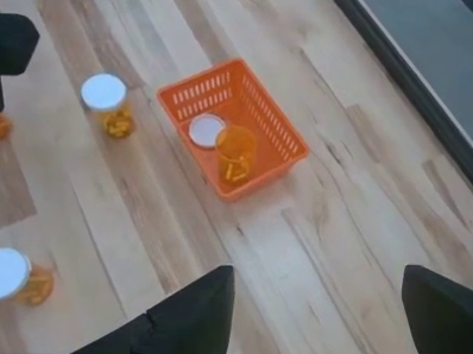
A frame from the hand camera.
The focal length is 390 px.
How long is a straight line from the fingertips to the white cap at column 0, row 271? Reply in plain English. -> I estimate 34 centimetres.
Estimate the vertical offset, in the tool frame, from the end-effector axis to the bottle at column 103, row 88. Reply in plain English. -> 4 centimetres up in the tool frame.
Looking at the gripper, is the bottle at column 103, row 88 off to its left or its right? Reply in plain English. -> That's left.
Fingertips: closer than 65 centimetres to the orange basket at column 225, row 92? -> yep
Along the approach axis only, how far from the fingertips to the bottle at column 103, row 88? Reply in plain English. -> Approx. 34 centimetres.
